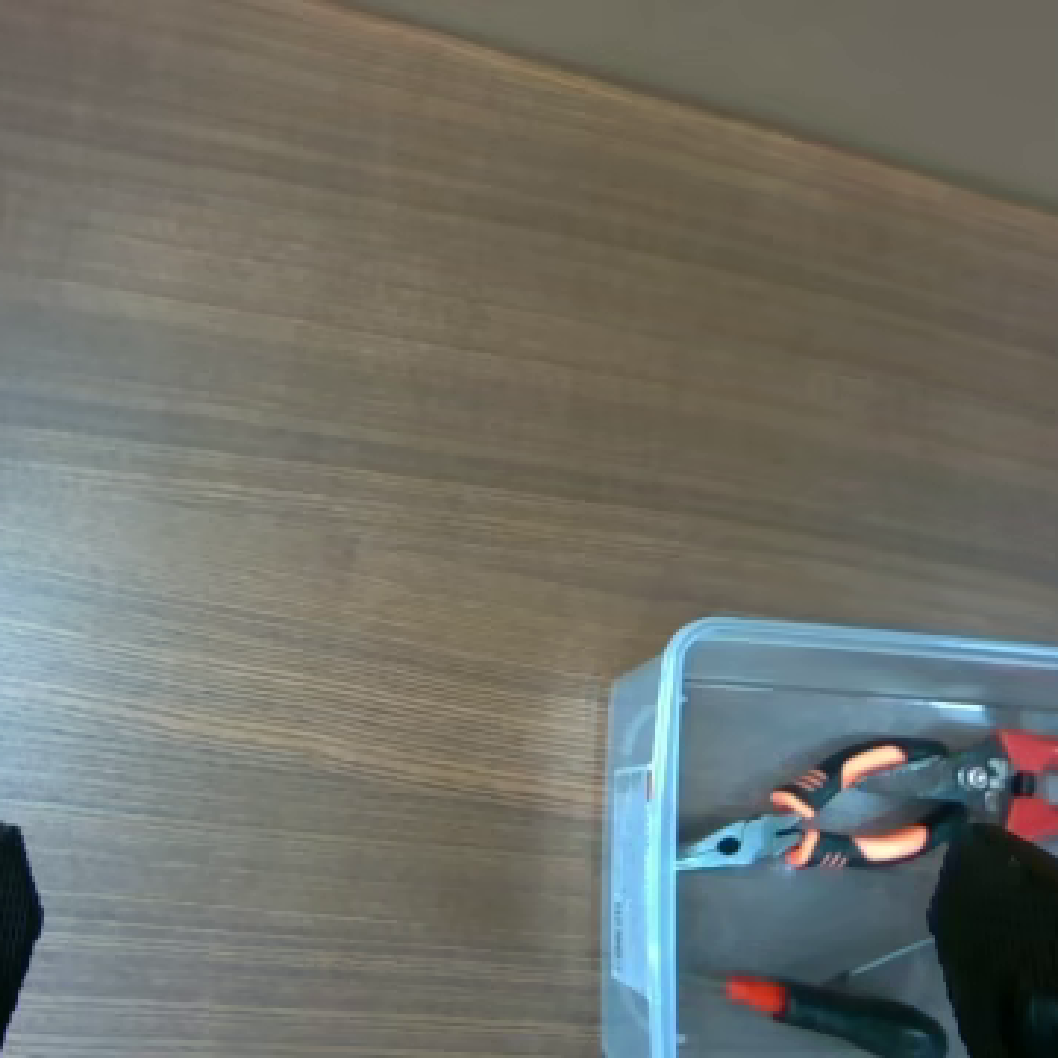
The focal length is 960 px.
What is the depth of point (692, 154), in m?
0.517
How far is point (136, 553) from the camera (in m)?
0.407
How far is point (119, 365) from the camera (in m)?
0.426
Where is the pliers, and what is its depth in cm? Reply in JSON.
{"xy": [977, 780], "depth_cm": 43.5}
